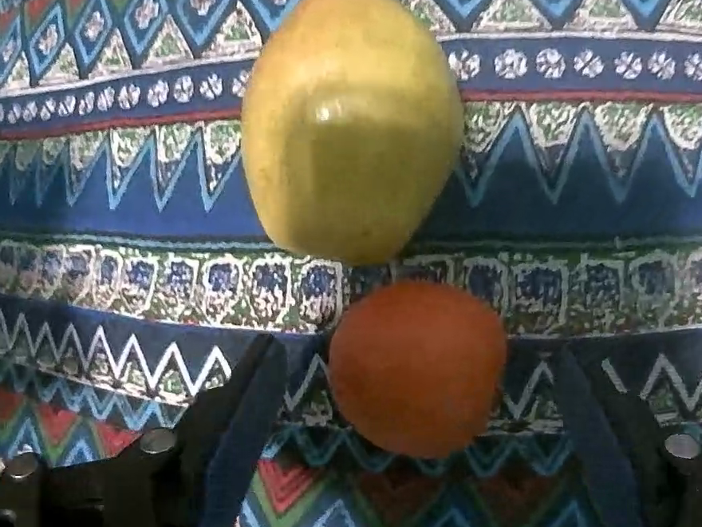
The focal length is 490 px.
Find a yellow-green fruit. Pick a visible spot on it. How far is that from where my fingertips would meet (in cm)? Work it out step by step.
Where the fingertips would meet: at (418, 358), depth ≈ 12.9 cm
Yellow-green fruit: at (353, 107), depth ≈ 11.1 cm
Ahead = object depth - fingertip depth = 11.1 - 12.9 = -1.8 cm
Right of the fingertips ≈ -1.5 cm
Down from the fingertips ≈ -6.3 cm
Total distance = √(ahead² + right² + down²) = √((-1.8)² + (-1.5)² + (-6.3)²) = 6.7 cm
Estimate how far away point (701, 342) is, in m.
0.129
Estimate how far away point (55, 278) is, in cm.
16.8
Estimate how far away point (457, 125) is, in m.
0.125
